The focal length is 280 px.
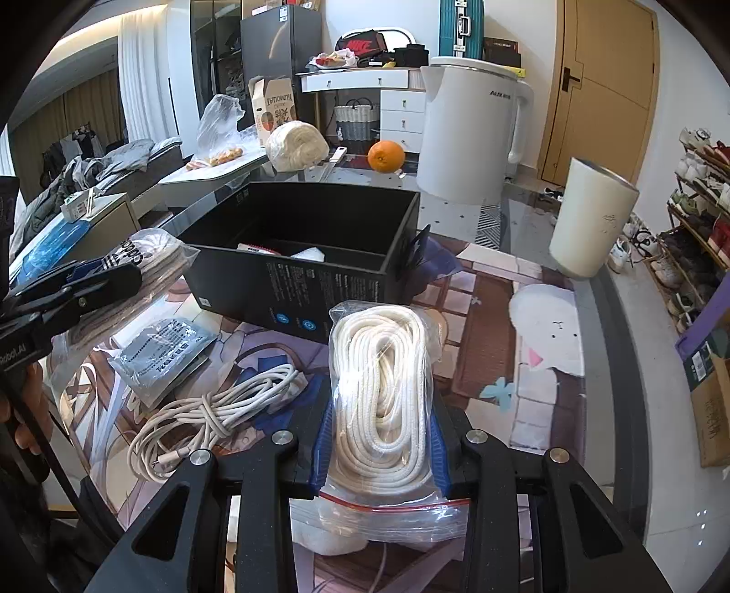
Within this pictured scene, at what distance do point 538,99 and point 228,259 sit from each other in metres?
2.415

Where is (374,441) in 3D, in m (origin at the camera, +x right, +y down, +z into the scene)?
(-0.002, 0.046, 0.096)

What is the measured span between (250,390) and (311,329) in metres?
0.060

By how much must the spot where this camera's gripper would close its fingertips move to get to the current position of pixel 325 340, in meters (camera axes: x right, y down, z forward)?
(-0.039, -0.019, 0.066)

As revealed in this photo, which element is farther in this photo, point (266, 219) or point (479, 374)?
point (266, 219)

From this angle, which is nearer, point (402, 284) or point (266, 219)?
point (402, 284)

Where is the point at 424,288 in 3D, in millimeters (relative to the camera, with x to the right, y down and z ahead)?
(40, -24, 243)

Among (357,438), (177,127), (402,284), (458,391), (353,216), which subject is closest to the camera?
(357,438)

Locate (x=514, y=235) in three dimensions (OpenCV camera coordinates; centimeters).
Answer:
(17.6, -10.5, 32.4)

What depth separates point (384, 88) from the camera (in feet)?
4.747

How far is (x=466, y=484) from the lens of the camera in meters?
0.064

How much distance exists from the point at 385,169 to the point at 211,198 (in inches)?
12.86

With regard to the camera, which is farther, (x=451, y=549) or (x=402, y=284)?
(x=402, y=284)

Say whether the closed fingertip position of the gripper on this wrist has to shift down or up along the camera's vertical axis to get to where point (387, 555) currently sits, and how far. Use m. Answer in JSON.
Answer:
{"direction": "down", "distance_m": 0.088}

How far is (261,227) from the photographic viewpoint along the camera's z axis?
0.275 meters

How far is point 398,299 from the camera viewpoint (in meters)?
0.201

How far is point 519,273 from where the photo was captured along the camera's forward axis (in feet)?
0.867

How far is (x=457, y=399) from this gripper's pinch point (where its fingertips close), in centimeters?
6.8

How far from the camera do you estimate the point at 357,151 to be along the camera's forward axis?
195.1 cm

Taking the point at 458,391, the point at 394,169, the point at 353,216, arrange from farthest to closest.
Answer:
the point at 394,169 → the point at 353,216 → the point at 458,391

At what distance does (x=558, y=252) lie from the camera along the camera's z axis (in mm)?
268

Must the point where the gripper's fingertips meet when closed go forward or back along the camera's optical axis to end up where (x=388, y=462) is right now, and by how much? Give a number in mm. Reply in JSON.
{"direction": "back", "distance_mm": 36}

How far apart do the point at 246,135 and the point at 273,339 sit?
132.3 cm

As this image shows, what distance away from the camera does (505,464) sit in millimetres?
64

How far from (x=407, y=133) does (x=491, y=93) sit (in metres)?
1.715

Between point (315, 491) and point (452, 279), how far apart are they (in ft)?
0.729

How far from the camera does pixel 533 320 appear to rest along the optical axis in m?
0.219
